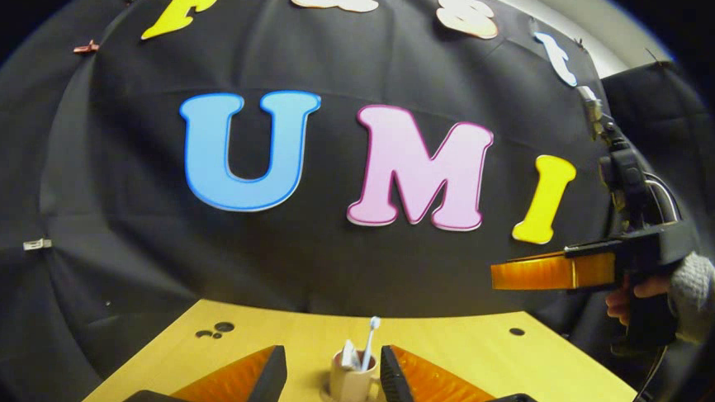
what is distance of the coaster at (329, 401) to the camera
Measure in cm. 33.2 centimetres
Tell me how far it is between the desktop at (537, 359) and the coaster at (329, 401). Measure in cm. 55.0 centimetres
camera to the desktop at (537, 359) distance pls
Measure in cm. 45.0 centimetres
